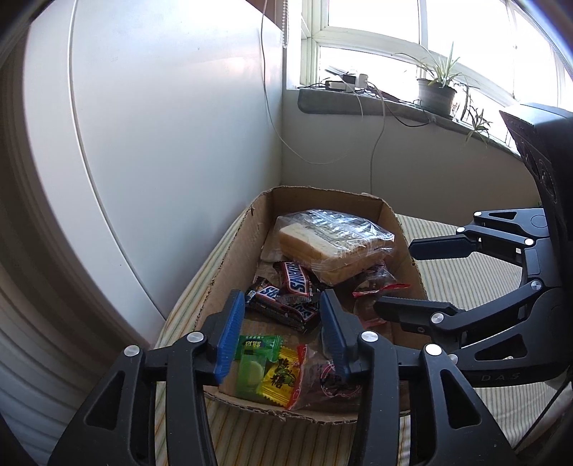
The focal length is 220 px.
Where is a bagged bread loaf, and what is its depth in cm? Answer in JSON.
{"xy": [335, 245], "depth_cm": 18.9}
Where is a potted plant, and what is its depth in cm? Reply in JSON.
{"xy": [436, 94], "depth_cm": 44.9}
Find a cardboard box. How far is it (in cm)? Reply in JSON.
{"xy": [239, 264], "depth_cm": 20.7}
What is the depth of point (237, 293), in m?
0.111
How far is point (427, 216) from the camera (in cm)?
66.1
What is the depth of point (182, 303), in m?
0.211
